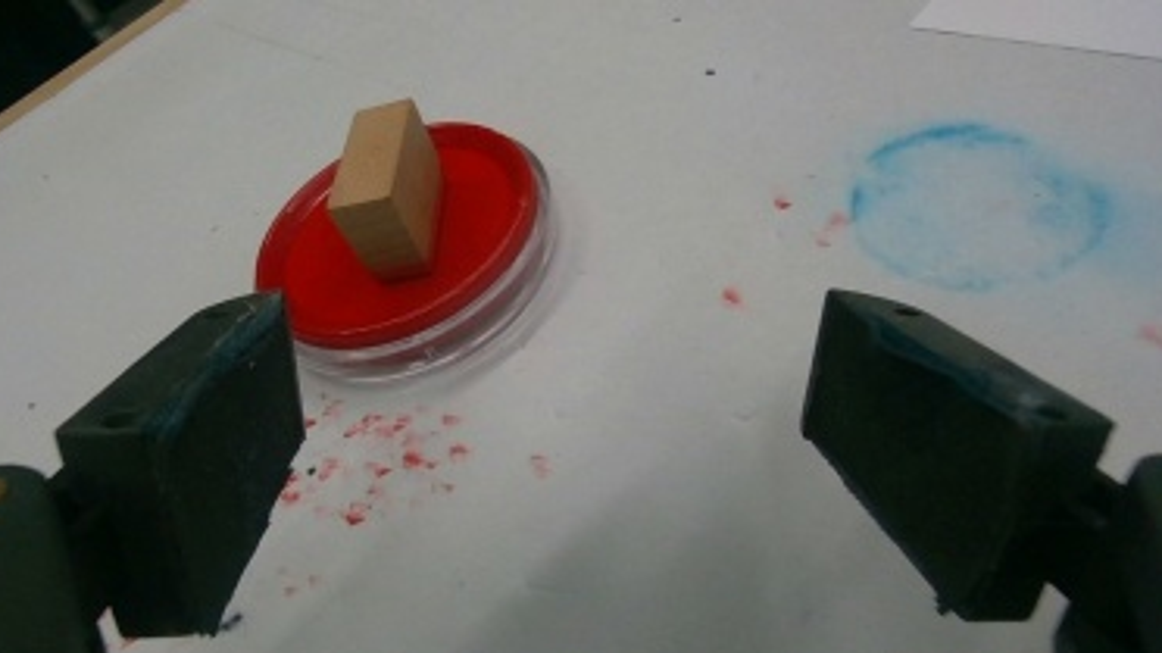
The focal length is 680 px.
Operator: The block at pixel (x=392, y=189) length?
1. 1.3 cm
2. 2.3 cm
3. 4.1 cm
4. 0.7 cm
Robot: 3.
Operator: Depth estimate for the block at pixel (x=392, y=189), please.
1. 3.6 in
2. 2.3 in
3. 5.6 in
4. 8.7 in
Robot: 3.
